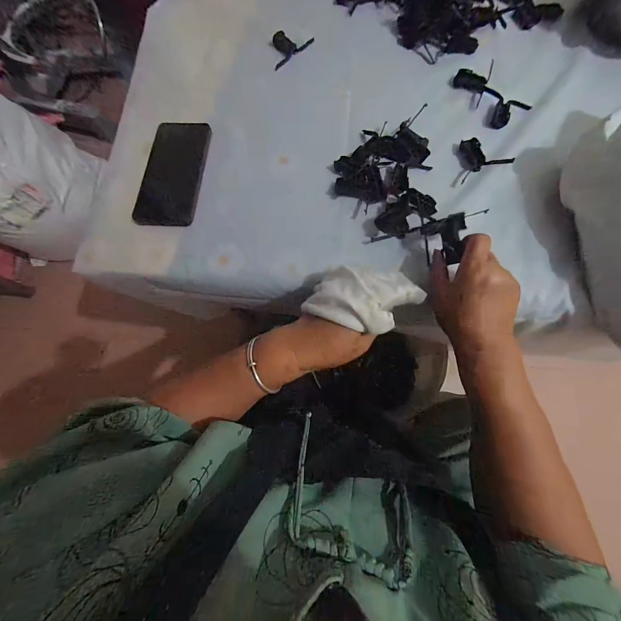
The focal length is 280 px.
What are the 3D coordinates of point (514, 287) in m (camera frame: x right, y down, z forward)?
(0.203, -0.023, 0.279)

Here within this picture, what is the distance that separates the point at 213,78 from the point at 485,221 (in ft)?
1.502

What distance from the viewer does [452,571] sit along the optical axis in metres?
0.192

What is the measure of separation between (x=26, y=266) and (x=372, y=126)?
1.149 meters

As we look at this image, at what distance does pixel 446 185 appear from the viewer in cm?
38.0

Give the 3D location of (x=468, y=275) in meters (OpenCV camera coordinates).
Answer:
(0.154, -0.034, 0.274)

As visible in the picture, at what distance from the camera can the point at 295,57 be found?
0.448 metres

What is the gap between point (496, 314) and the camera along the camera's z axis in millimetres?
270

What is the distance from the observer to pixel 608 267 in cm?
30.9

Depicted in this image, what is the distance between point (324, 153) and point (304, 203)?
85 millimetres

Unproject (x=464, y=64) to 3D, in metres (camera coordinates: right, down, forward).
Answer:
(0.236, -0.377, 0.430)

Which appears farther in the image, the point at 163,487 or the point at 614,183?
the point at 614,183

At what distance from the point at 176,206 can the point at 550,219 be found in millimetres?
477

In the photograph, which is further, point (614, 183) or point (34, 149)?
point (34, 149)

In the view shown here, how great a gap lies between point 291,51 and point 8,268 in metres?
1.037

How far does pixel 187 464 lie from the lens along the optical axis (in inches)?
7.74

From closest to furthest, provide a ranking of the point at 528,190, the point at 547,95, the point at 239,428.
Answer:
the point at 239,428 → the point at 528,190 → the point at 547,95

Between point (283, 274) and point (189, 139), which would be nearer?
point (283, 274)

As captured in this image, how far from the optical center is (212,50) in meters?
0.456

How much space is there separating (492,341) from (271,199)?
31.2 centimetres

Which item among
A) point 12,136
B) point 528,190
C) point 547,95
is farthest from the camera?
point 12,136

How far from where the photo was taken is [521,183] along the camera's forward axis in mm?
370

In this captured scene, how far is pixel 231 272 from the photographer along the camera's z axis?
0.357 metres
